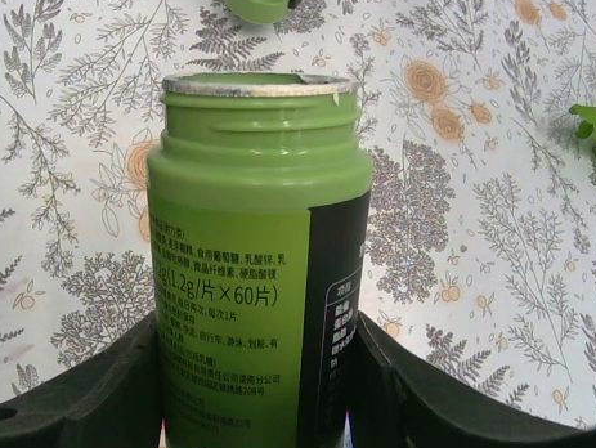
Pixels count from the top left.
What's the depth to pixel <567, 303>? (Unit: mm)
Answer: Around 405 mm.
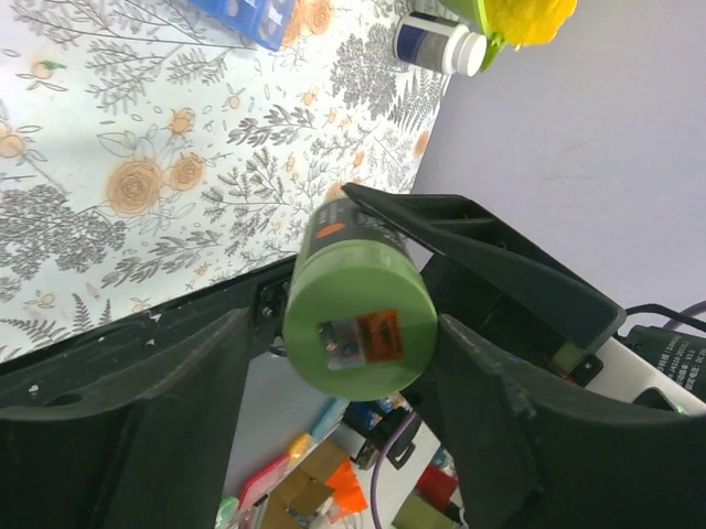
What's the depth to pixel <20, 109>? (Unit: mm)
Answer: Around 215 mm.
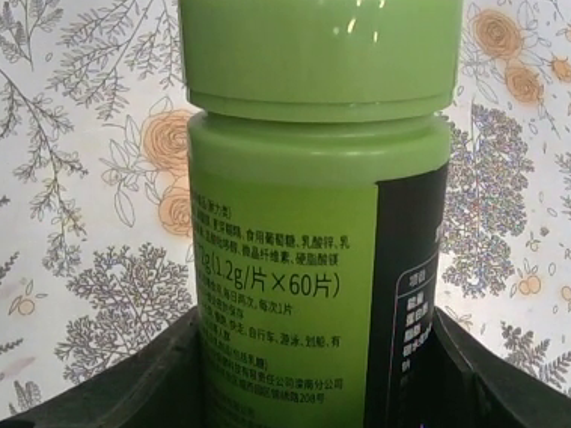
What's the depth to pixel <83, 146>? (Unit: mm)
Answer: Around 322 mm.
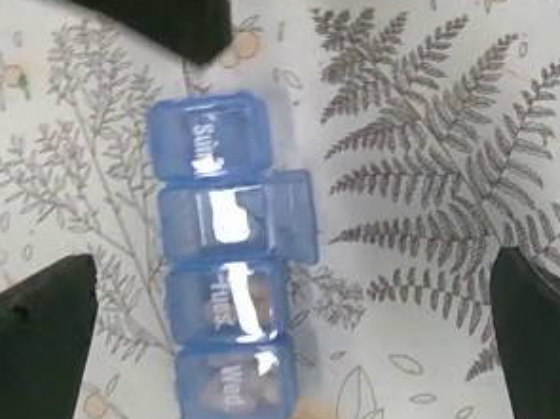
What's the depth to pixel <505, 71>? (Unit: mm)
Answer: Around 251 mm.
